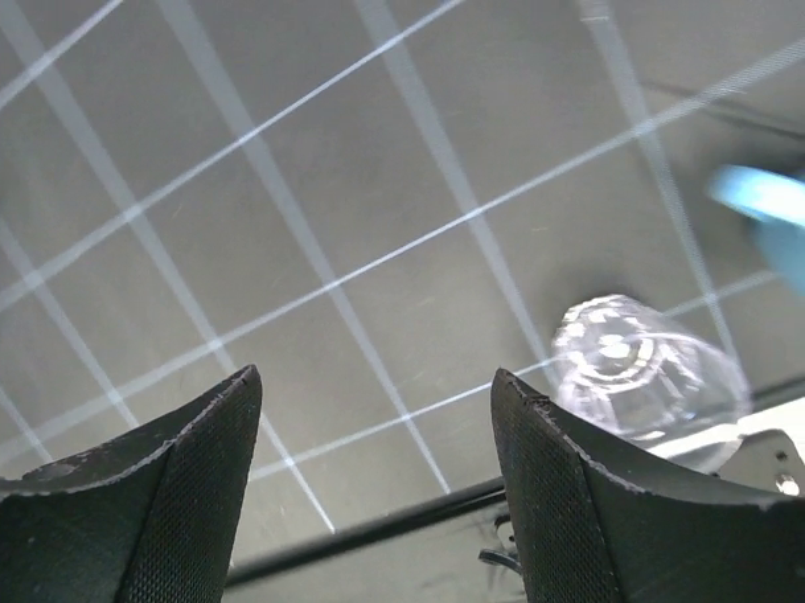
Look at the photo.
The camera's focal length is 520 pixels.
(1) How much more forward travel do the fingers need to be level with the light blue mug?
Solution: 3.7 inches
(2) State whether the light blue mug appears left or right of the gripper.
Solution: right
